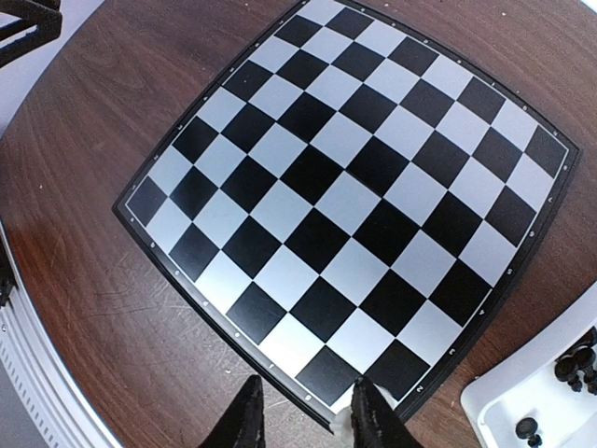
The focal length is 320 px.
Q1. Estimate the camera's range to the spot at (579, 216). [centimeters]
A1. ~18.5 cm

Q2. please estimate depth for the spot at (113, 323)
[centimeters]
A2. ~23.9 cm

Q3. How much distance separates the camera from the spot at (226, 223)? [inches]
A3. ~8.5 in

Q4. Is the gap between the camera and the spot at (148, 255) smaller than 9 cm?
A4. No

